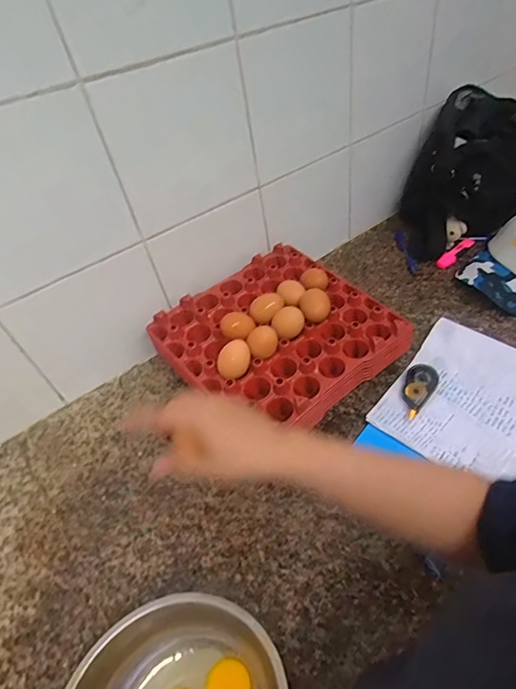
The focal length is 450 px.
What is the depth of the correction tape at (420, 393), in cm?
67.0
